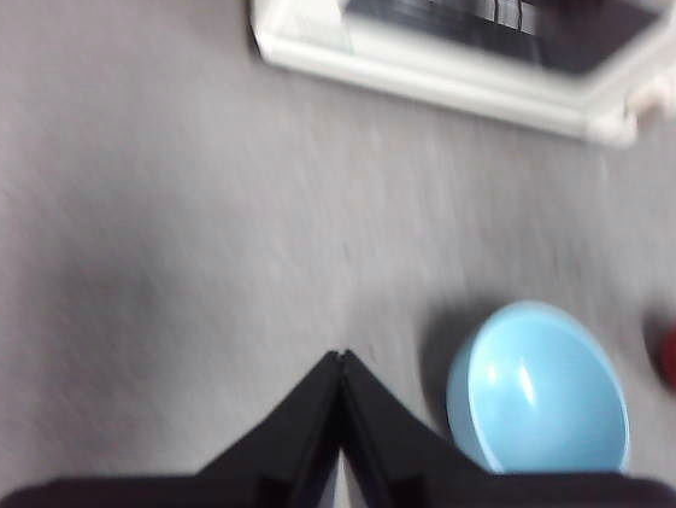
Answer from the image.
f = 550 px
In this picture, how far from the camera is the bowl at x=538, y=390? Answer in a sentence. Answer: Measured from the camera, the bowl at x=538, y=390 is 37.9 centimetres away.
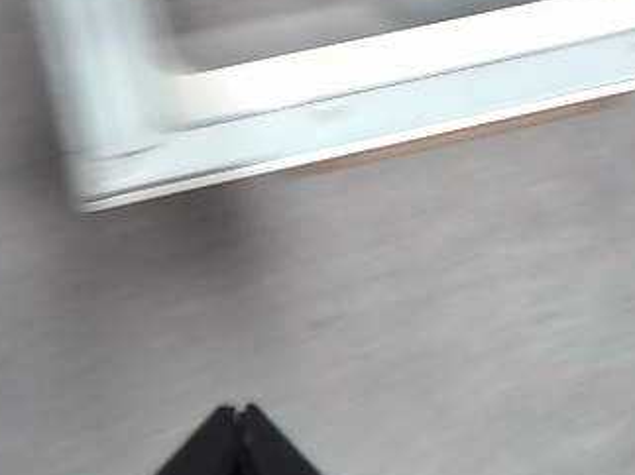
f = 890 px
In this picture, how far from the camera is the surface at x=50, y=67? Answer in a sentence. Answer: Measured from the camera, the surface at x=50, y=67 is 34.6 centimetres away.
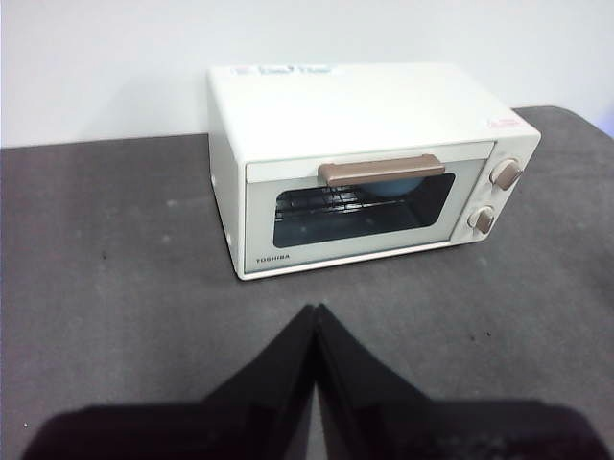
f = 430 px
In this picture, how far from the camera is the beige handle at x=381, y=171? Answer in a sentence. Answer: Measured from the camera, the beige handle at x=381, y=171 is 44.1 centimetres away.
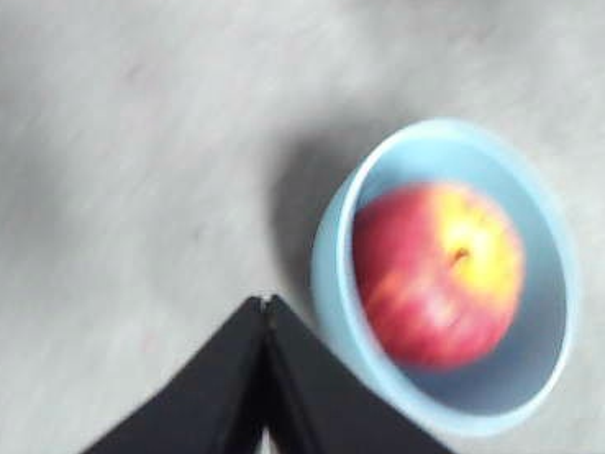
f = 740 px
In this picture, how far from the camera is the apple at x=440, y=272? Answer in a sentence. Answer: Measured from the camera, the apple at x=440, y=272 is 28.9 centimetres away.
